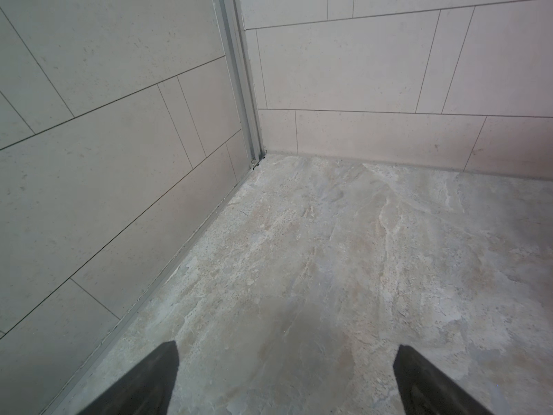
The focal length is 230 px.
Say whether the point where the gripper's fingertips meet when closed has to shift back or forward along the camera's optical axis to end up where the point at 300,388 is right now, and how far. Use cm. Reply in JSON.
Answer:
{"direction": "forward", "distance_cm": 9.3}

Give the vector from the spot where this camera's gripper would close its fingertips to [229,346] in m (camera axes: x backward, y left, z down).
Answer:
(-0.128, 0.050, 0.072)

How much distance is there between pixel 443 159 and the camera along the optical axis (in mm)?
397

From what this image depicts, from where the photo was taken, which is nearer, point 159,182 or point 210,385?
point 210,385

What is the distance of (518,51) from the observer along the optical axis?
0.985 feet

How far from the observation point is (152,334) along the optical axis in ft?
0.813

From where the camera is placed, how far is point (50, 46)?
0.216 metres

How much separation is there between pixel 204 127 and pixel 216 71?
0.088m

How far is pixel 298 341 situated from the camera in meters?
0.213

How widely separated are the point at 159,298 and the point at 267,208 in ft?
0.598

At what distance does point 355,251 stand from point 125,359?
0.267 meters

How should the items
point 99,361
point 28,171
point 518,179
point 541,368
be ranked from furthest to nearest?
point 518,179 → point 99,361 → point 28,171 → point 541,368

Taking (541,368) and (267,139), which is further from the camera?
(267,139)

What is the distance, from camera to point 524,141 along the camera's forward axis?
1.114 ft

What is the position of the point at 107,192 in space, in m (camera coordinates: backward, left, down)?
(-0.270, 0.187, -0.016)

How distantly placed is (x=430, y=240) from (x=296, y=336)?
0.635 feet

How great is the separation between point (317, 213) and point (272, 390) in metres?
0.211

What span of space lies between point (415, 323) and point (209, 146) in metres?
0.367

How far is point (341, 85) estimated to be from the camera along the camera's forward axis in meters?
0.418

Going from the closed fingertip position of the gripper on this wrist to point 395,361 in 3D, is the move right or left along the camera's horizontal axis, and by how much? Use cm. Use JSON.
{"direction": "right", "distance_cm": 4.0}

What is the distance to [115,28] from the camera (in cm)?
25.8

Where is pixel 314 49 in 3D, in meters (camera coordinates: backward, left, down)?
(-0.408, -0.067, -0.258)

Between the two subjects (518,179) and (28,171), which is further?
(518,179)

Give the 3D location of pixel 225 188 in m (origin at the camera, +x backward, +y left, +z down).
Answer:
(-0.441, 0.094, -0.031)

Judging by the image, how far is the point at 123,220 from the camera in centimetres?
28.7

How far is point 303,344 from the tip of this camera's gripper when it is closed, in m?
0.136

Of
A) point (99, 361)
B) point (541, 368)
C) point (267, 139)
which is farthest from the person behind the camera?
point (267, 139)
